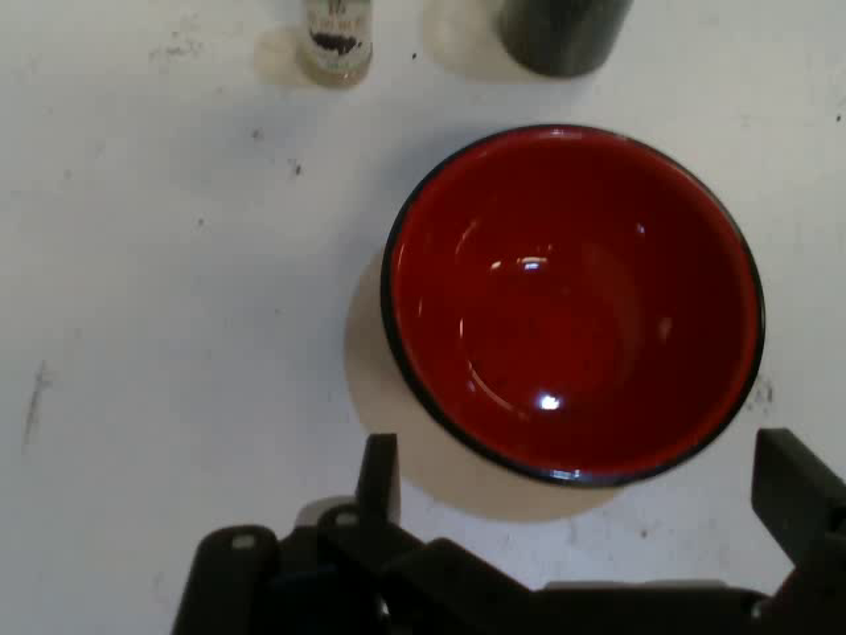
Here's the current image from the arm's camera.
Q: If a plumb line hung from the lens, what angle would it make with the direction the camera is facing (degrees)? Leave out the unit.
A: 22
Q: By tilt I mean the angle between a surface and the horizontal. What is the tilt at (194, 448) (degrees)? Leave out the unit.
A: 0
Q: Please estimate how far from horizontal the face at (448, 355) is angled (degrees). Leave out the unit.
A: 52
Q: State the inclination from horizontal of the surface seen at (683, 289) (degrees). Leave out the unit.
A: 65
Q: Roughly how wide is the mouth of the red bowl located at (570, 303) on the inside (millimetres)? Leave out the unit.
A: 146
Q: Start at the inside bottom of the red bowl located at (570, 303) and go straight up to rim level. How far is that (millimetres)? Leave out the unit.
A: 57
